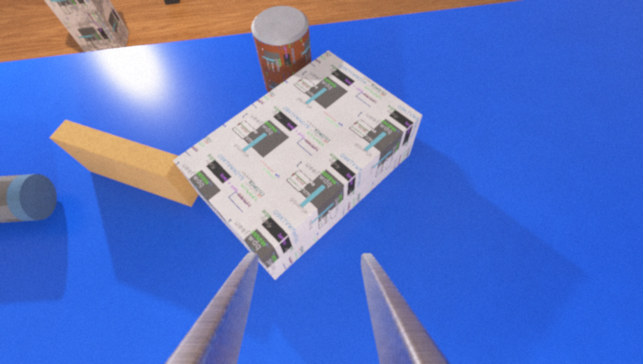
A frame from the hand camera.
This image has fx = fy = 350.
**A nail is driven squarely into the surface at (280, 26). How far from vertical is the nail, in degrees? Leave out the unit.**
0

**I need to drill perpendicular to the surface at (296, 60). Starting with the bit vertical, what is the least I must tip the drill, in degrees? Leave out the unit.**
90

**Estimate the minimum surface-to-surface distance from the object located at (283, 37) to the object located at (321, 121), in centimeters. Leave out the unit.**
2

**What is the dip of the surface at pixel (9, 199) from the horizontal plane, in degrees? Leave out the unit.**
30

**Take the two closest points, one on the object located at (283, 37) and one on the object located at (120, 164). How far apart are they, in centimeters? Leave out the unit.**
17

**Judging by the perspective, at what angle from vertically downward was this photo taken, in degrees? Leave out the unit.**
29

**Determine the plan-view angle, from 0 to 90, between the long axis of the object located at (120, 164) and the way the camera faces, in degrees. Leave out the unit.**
66

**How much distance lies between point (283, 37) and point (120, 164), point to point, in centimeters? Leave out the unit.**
24

